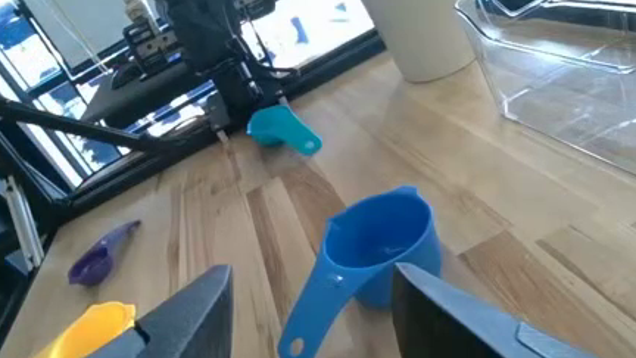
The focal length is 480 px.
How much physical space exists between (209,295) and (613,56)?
0.50m

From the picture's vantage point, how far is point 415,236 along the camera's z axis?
1.106 feet

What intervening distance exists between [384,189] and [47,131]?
0.64 meters

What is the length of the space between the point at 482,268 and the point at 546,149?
0.13 m

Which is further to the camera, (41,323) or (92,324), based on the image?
(41,323)

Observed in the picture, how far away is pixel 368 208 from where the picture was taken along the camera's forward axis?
1.146ft

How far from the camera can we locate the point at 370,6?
0.56 m

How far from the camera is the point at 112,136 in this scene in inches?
28.07

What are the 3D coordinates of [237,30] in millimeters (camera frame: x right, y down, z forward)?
(-98, -178, 575)

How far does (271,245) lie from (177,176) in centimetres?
31.4

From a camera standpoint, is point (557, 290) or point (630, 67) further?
point (630, 67)

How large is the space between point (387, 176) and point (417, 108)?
127 millimetres

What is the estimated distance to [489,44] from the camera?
61.1 centimetres

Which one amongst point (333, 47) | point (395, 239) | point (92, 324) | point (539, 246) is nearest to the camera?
point (539, 246)

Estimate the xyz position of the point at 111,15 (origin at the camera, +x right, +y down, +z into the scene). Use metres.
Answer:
(-1.354, -1.069, 3.043)

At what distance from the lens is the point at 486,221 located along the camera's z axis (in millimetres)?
353

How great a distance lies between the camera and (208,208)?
22.13 inches

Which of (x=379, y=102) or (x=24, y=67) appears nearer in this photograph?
(x=379, y=102)

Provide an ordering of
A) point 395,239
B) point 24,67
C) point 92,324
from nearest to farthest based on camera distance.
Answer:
point 395,239 < point 92,324 < point 24,67

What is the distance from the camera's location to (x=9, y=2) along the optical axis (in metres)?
3.15

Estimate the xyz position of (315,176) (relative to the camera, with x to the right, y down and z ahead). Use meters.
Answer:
(-0.004, -0.003, 0.517)

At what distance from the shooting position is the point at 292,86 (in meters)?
0.76

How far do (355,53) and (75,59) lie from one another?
3082 mm
